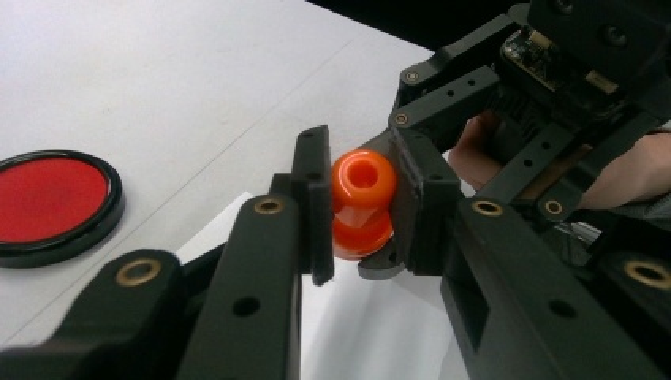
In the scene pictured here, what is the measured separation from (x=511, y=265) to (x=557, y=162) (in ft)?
0.298

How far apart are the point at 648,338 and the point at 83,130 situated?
0.919 feet

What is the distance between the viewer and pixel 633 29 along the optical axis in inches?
3.91

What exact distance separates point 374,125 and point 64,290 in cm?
24.0

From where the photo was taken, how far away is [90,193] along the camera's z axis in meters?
0.180

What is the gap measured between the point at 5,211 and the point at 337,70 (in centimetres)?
28.3

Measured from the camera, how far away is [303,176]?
79 millimetres

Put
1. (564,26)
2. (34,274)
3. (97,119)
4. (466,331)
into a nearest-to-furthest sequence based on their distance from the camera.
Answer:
(466,331), (564,26), (34,274), (97,119)

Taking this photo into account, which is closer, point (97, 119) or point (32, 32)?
point (97, 119)

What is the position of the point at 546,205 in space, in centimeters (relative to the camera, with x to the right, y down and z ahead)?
(7.1, 0.5, 11.5)

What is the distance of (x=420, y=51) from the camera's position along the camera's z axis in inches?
17.19

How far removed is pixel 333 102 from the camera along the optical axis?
0.314 metres

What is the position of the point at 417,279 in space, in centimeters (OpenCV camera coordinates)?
(4.9, 5.3, 20.6)

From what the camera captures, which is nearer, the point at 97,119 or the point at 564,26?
the point at 564,26

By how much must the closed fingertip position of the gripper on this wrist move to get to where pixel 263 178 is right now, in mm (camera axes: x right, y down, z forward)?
(-53, -4, 125)

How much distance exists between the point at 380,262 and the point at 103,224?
0.144 meters

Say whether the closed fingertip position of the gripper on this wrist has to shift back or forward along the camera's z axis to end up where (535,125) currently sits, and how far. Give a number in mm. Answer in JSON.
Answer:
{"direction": "forward", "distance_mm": 28}

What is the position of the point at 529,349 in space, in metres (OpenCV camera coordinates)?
(0.027, 0.022, 0.047)

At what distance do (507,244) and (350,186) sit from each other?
44mm

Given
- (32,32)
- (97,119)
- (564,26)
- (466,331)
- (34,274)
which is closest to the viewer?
(466,331)

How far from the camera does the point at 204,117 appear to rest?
25.9 centimetres

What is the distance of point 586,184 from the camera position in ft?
0.379

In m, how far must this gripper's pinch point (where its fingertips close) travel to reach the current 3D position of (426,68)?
0.069

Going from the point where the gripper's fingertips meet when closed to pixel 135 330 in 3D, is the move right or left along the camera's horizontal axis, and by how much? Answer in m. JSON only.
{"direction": "left", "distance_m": 0.032}

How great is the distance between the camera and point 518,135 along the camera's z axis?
0.158 m

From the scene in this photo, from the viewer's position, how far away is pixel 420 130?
14.0 centimetres
